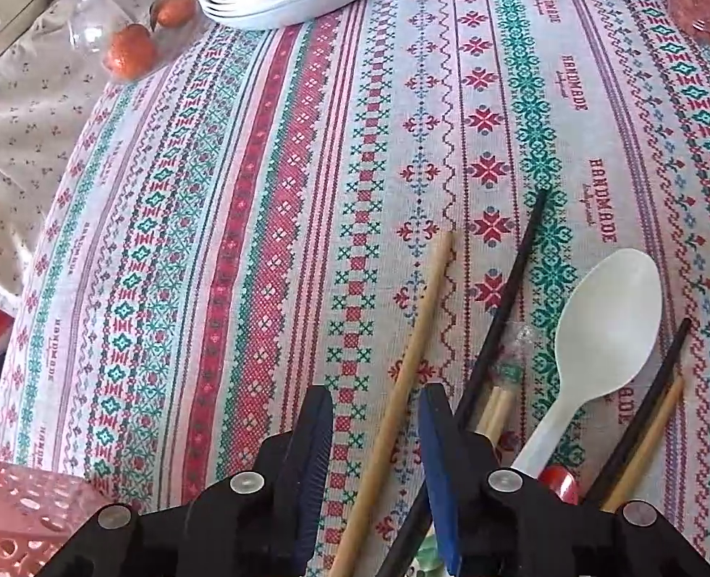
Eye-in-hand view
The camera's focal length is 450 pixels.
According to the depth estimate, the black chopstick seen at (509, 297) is 0.160 m from the camera.
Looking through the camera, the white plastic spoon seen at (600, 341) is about 0.135 m away.
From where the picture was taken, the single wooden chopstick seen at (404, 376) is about 0.163 m away.
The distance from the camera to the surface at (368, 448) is 0.159 m.
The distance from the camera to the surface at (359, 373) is 0.172 m.
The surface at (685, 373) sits 0.127 m from the camera.
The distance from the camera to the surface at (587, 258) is 0.157 m.
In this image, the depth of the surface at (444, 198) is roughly 0.188 m.
